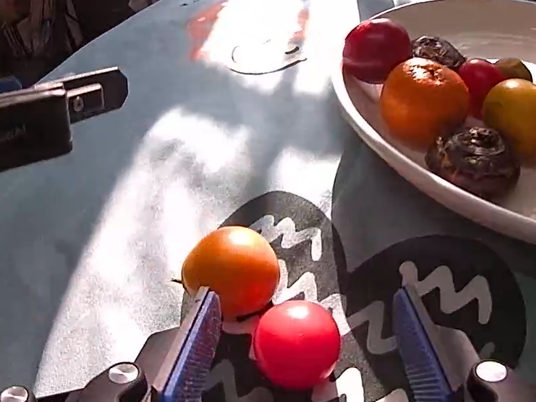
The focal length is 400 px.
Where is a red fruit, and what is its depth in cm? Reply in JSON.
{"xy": [297, 343], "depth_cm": 12.5}
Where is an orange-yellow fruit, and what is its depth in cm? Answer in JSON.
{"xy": [232, 268], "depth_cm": 14.3}
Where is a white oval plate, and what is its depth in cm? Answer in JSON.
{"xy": [497, 21], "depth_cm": 27.8}
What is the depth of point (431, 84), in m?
0.176
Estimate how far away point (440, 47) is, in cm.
22.5
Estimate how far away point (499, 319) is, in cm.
13.6
